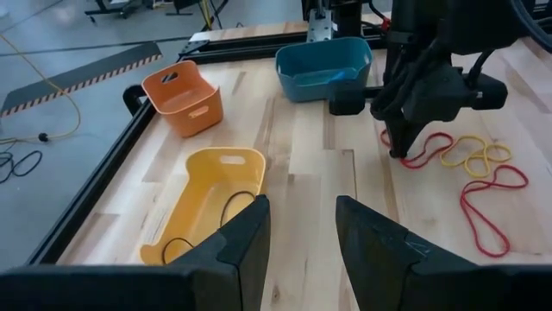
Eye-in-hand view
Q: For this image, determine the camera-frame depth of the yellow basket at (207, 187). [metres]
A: Approximately 0.367 metres.
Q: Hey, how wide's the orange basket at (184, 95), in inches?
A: Probably around 4.3 inches.
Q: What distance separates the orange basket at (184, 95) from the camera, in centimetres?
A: It's 54.3 centimetres away.
